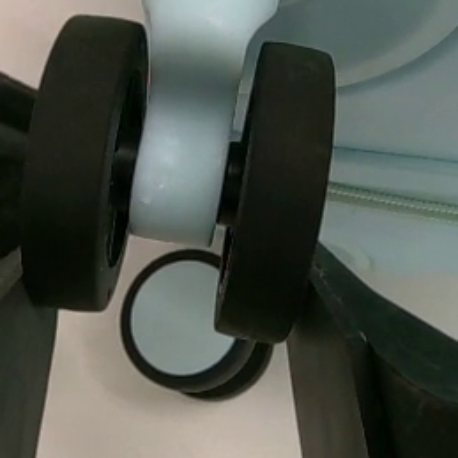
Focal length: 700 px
The span of the small black-rimmed wheel located at (x=89, y=115) along its longest direction is 5 cm.
